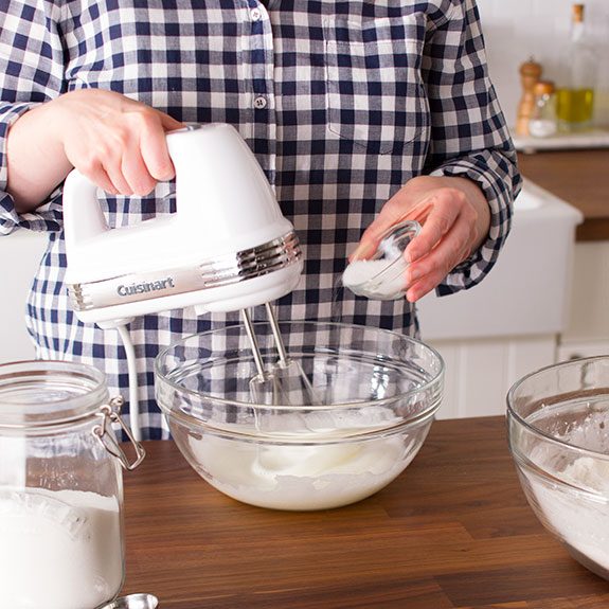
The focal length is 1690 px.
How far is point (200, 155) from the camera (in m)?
1.618
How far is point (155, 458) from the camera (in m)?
1.776
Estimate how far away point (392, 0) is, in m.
1.945
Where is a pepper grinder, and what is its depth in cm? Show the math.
Location: (526, 94)
Edge pixels: (521, 135), (532, 57)
Apparent size = sqrt((532 - 521)^2 + (135 - 57)^2) = 79 px
Actual size: about 14.5 cm
Distance from the camera = focal length * actual size / apparent size = 1690 * 14.5 / 79 = 310.2 cm
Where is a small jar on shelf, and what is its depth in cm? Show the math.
Location: (543, 110)
Edge pixels: (541, 137), (545, 81)
Apparent size = sqrt((545 - 541)^2 + (137 - 81)^2) = 56 px
Actual size: about 10.4 cm
Distance from the camera = focal length * actual size / apparent size = 1690 * 10.4 / 56 = 313.9 cm
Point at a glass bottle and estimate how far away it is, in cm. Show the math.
Location: (576, 78)
Edge pixels: (574, 130), (581, 4)
Apparent size = sqrt((581 - 574)^2 + (130 - 4)^2) = 126 px
Actual size: about 23.7 cm
Distance from the camera = focal length * actual size / apparent size = 1690 * 23.7 / 126 = 317.9 cm
